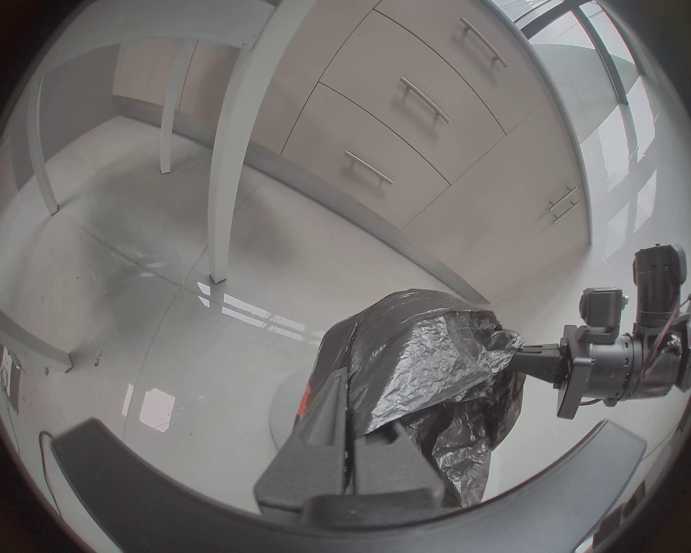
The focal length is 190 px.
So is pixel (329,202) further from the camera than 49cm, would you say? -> Yes.
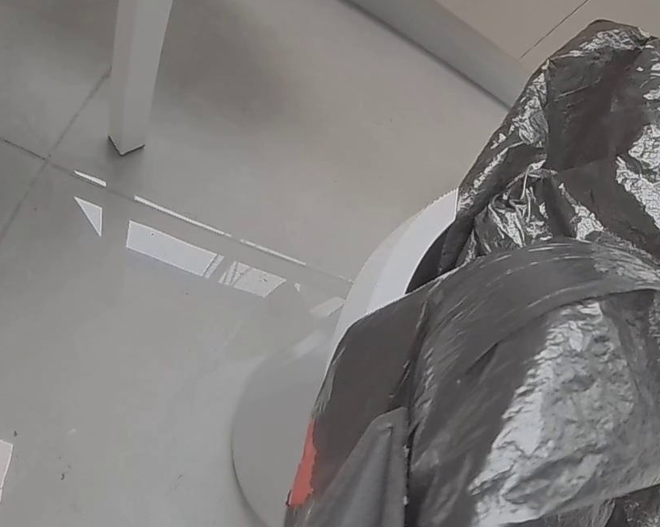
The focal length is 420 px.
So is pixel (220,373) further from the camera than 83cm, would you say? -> No.
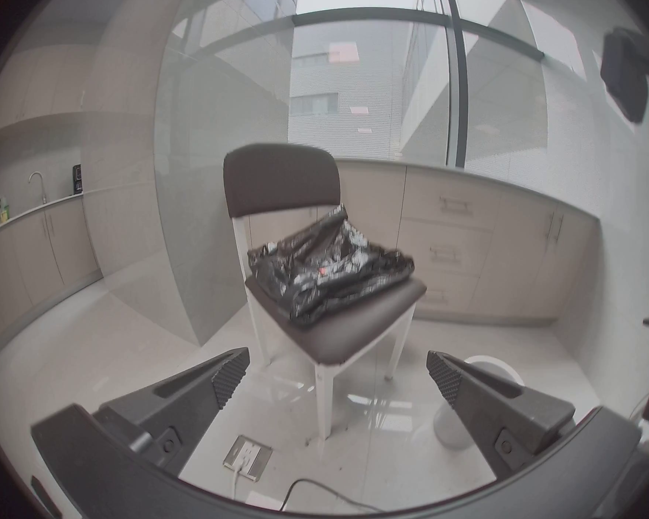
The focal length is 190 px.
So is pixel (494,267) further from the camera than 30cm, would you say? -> Yes.
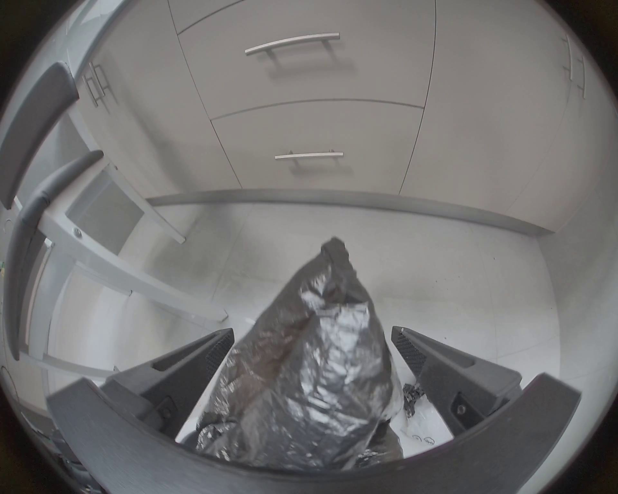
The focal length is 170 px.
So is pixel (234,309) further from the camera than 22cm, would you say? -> Yes.
